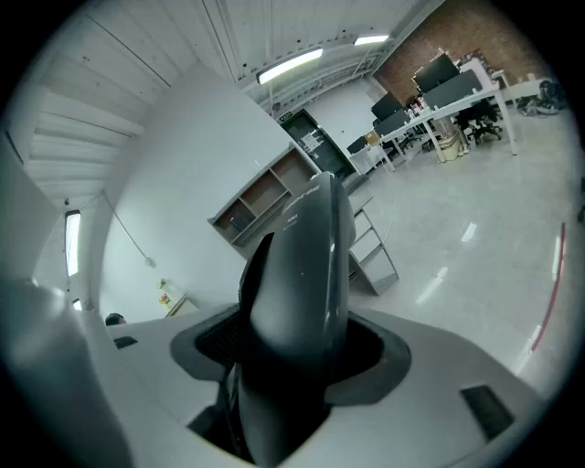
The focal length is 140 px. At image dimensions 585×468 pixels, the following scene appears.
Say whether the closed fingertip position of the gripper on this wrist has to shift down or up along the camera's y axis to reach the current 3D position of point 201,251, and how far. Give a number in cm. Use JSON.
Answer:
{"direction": "down", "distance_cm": 10.3}

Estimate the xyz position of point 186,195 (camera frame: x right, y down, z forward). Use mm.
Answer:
(-943, -364, 1047)

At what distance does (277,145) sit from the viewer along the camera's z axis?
3.310 ft

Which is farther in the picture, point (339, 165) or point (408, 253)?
point (339, 165)

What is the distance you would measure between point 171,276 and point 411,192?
3.204 m

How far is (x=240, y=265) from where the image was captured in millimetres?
1211

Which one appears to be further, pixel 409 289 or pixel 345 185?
pixel 345 185

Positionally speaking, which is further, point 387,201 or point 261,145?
point 387,201

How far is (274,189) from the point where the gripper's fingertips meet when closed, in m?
1.077

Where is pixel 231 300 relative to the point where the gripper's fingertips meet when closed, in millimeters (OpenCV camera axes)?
(-603, 624, 1188)

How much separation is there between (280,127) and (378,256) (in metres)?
1.266

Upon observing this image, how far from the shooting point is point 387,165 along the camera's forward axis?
9.424 feet

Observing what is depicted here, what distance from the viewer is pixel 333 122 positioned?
315.5 cm

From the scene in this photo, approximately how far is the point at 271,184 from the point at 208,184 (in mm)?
551

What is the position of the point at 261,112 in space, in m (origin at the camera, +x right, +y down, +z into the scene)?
(-0.243, -1.044, 0.934)

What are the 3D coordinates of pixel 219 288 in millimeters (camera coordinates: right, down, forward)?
(-714, 539, 1258)

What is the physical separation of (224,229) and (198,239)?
301 millimetres

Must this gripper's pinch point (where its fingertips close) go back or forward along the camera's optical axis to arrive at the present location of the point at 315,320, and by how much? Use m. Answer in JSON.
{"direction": "back", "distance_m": 0.047}

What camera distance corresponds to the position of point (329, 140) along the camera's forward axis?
3.403 meters

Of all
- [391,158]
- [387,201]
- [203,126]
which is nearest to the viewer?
[203,126]

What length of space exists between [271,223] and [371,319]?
3.676 feet

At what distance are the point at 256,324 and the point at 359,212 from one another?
0.830 m

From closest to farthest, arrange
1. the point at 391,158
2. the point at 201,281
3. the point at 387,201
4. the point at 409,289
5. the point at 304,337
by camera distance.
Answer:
the point at 304,337
the point at 409,289
the point at 201,281
the point at 387,201
the point at 391,158

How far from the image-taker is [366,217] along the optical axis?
0.774 m

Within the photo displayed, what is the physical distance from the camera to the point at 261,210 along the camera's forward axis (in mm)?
1124

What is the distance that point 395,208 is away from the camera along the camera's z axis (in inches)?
62.10

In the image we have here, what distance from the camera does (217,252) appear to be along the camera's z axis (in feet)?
3.857
